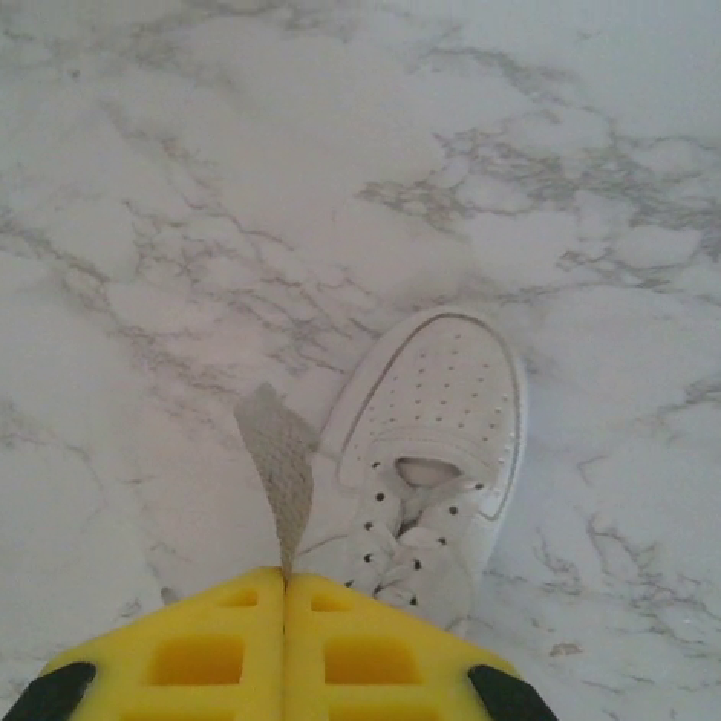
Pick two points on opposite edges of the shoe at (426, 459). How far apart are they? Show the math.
Real size ≈ 8.9 cm
Edges: (327, 423), (511, 490)
Size in pixels = √((511 - 327)² + (490 - 423)²) = 196 px
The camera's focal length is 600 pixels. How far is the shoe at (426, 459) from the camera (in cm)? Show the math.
Depth = focal length × real size / size in pixels = 600 × 8.9 / 196 = 27.2 cm
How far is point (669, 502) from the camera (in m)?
0.283
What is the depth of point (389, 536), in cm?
23.9
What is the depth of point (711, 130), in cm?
31.0
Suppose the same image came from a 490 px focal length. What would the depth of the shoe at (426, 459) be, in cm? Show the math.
Depth = focal length × real size / size in pixels = 490 × 8.9 / 196 = 22.2 cm
